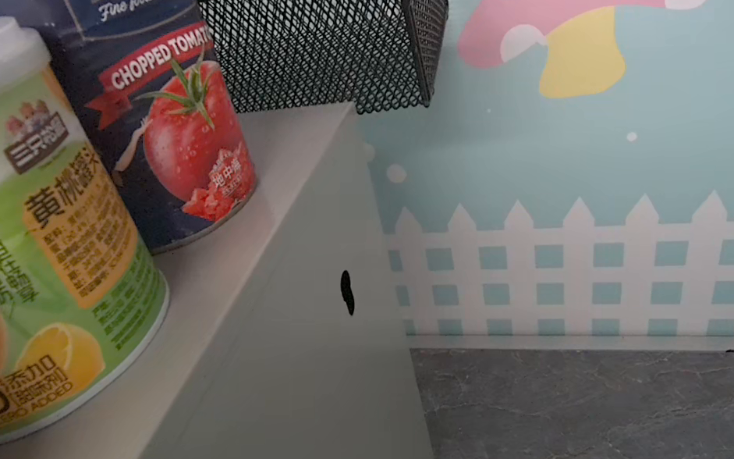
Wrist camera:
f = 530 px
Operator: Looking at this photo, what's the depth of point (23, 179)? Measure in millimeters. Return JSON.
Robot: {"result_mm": 131}
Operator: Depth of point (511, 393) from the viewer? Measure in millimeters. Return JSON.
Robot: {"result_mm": 537}
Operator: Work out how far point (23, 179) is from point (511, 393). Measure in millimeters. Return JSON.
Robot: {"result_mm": 497}
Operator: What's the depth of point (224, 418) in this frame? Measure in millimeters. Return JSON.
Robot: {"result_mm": 169}
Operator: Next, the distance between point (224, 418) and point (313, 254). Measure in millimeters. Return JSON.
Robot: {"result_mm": 84}
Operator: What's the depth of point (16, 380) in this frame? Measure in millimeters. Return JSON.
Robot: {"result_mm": 141}
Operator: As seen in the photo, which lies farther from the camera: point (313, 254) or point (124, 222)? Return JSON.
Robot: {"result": "point (313, 254)"}
